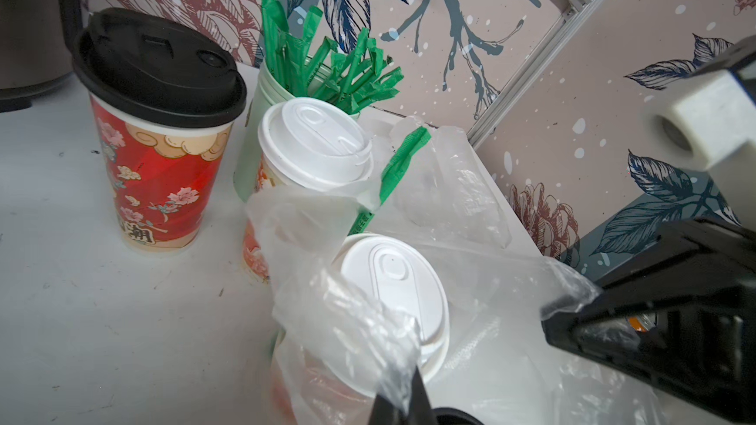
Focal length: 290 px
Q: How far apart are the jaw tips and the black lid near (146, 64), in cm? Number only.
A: 20.0
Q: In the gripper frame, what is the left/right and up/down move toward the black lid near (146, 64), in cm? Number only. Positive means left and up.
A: (+14.0, +8.1)
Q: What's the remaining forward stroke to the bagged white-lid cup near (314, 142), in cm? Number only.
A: 14.1
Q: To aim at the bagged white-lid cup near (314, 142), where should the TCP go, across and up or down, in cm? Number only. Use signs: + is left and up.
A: (+5.8, +3.4)
